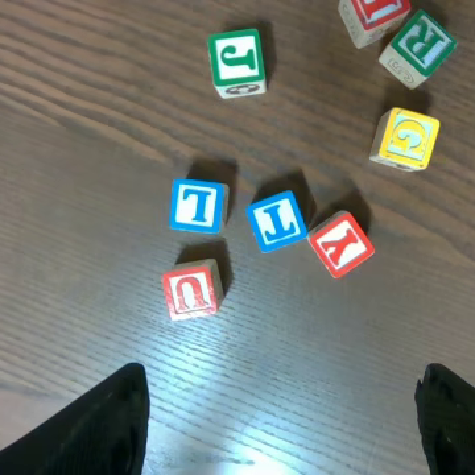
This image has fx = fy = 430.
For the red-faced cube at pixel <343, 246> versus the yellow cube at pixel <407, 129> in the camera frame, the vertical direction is down.
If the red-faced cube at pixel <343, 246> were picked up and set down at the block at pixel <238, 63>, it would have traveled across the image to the left.
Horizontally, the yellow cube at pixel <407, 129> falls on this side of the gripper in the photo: right
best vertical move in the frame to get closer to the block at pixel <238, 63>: up
